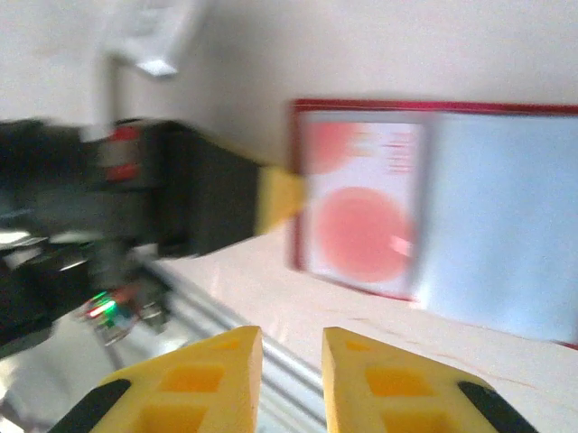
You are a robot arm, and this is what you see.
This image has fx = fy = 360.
Query: Considering only straight-line distance, is the open card holder at [433, 216] more than 0.048 m from the gripper's fingertips?
Result: Yes
Query: If you had to move the credit card by hand to line it up with the gripper, which sideways direction in the image would you move it?
Result: Left
